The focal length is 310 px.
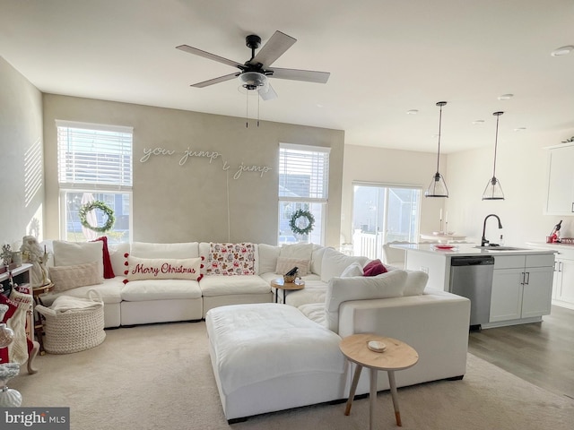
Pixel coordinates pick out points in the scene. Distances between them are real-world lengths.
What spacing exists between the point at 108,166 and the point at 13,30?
6.49 ft

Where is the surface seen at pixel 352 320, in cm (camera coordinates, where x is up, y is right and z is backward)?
(-76, 47, -219)

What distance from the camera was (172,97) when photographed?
396 centimetres

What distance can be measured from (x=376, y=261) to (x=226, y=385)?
65.3 inches

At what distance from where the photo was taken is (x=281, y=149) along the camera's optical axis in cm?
507

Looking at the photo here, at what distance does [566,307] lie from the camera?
4609 mm

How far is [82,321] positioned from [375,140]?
555 cm

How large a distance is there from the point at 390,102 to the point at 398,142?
258 cm

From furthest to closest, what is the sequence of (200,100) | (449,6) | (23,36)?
(200,100)
(23,36)
(449,6)

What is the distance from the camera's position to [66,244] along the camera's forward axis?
11.8 ft

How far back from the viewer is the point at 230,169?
4.79 m

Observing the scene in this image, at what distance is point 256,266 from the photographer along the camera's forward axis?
443 centimetres

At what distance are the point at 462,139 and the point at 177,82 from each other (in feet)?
16.9

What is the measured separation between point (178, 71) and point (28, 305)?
251 cm

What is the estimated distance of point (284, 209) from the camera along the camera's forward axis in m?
5.21

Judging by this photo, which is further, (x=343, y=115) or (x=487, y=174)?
(x=487, y=174)

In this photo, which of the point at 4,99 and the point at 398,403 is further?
the point at 4,99

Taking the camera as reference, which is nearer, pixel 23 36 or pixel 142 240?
pixel 23 36

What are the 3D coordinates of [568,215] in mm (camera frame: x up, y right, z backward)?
(-7, 4461, -4844)

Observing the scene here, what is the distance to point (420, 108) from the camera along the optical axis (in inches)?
163

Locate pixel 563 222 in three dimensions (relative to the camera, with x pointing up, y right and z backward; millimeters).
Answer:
(-127, 4599, -5074)

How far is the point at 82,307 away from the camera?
294 cm

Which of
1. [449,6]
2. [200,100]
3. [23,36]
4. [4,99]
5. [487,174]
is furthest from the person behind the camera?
[487,174]
